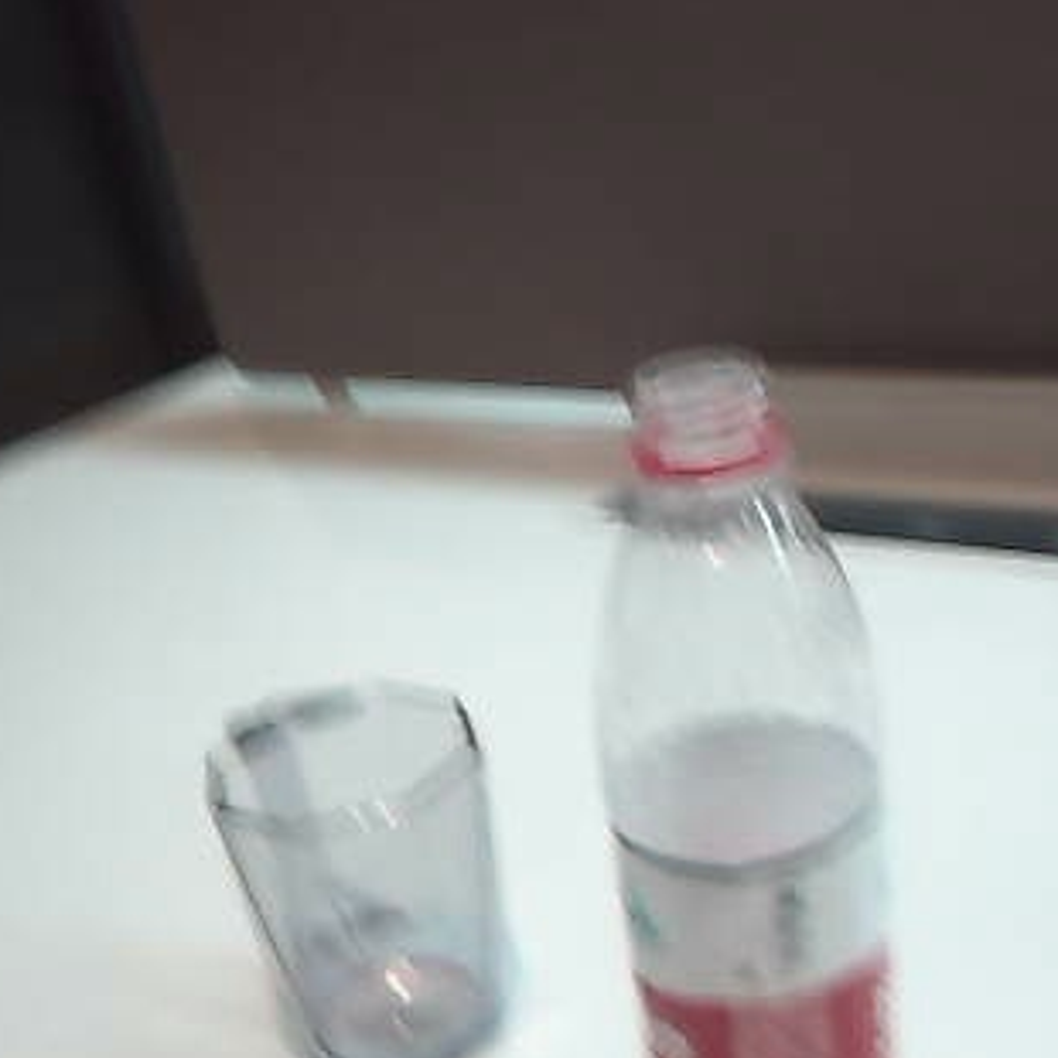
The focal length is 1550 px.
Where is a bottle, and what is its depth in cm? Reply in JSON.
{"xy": [735, 687], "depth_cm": 31.8}
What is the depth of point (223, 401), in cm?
118.2
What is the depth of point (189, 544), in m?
0.920
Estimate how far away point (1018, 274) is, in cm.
78.4
